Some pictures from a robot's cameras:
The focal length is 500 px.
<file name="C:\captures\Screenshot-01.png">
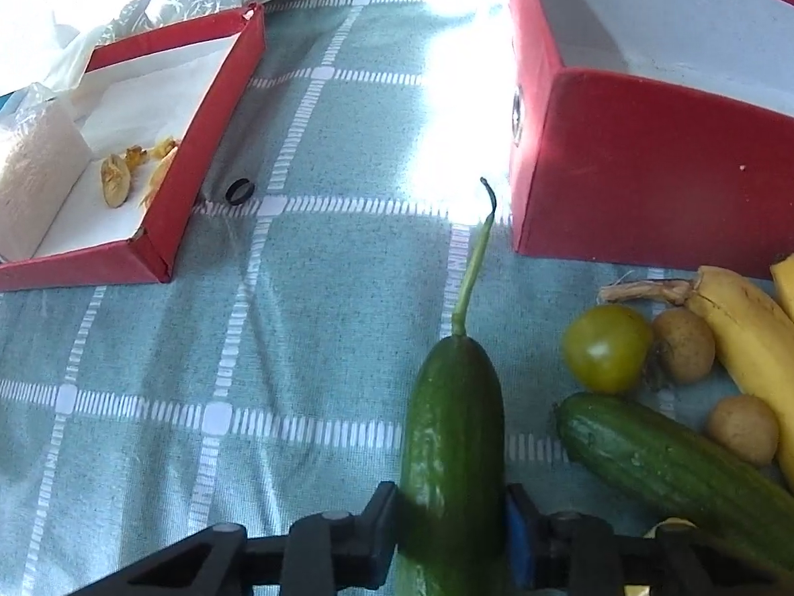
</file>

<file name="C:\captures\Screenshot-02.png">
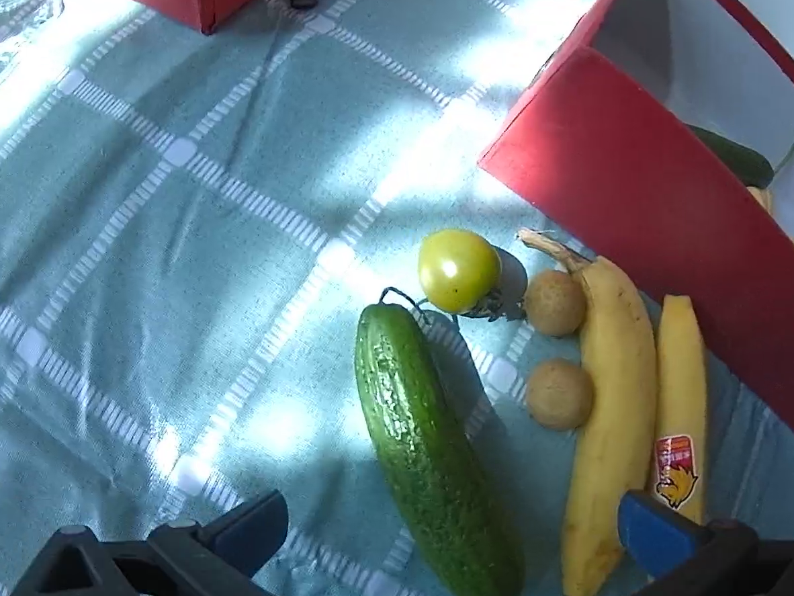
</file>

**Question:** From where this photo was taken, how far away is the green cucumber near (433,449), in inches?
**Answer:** 6.7

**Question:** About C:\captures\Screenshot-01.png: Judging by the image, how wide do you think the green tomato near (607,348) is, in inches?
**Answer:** 1.2

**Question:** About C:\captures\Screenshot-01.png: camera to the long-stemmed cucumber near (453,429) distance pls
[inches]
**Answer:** 5.5

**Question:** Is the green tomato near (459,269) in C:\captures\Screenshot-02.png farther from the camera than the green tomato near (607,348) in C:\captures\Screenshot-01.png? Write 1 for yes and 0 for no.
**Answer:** 1

